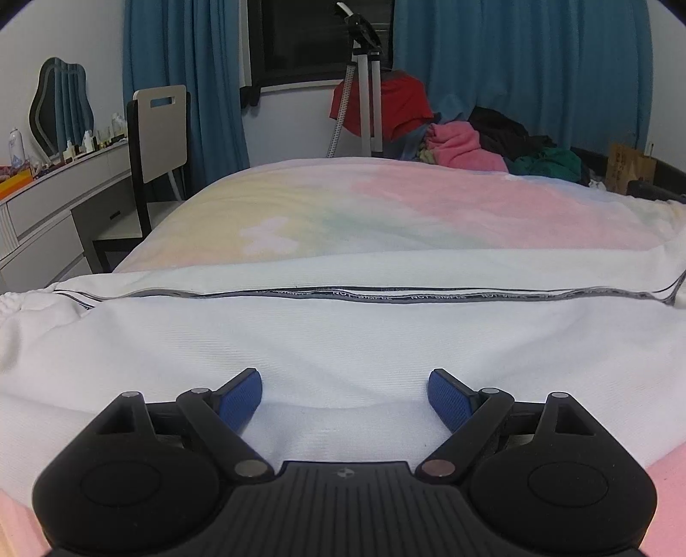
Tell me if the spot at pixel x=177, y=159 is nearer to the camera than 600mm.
no
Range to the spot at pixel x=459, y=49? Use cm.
114.6cm
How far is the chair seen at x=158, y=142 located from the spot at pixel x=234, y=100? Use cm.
59.0cm
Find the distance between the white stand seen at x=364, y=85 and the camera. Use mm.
923mm
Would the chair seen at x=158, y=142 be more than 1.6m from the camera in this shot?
no
